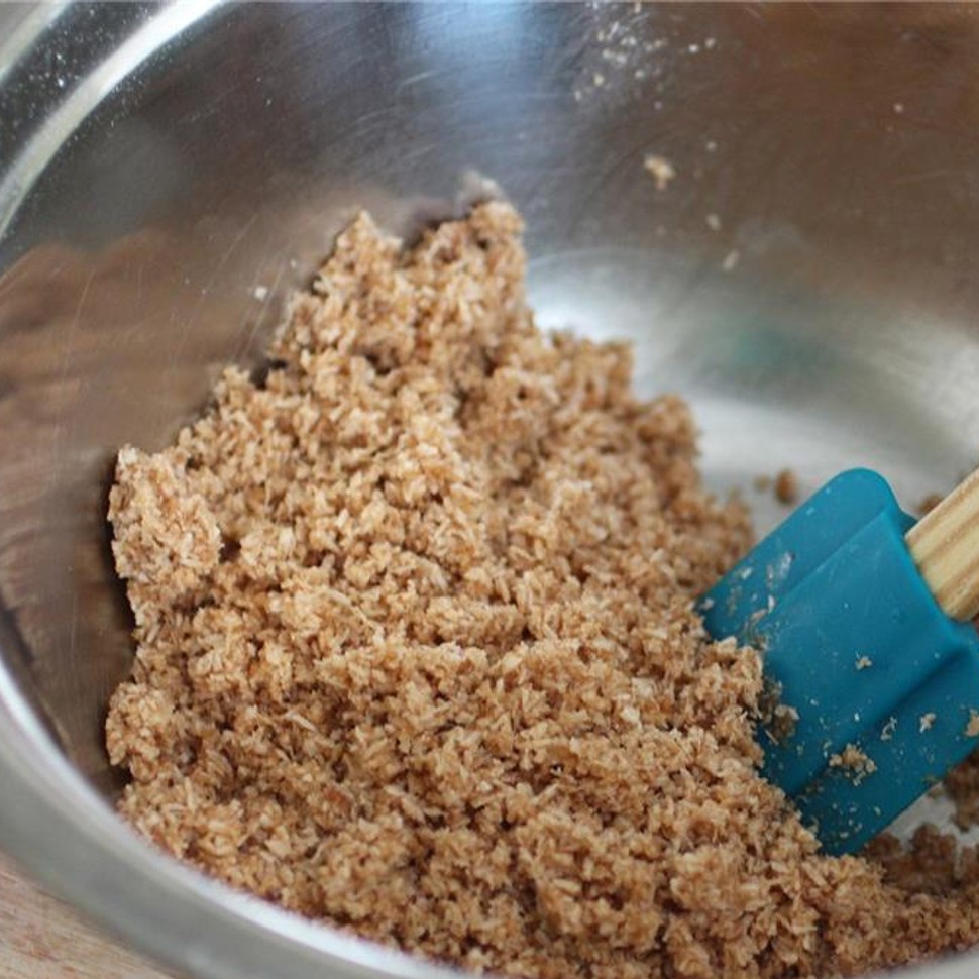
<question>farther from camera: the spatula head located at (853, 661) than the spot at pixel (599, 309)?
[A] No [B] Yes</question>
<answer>A</answer>
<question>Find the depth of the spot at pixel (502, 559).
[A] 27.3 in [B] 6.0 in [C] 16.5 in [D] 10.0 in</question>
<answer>C</answer>
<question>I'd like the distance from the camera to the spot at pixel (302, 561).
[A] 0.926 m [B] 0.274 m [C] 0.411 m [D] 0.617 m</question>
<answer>C</answer>
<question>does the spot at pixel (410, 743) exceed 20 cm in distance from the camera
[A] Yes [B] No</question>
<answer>A</answer>
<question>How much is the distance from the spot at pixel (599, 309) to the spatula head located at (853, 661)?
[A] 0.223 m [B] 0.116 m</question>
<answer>B</answer>
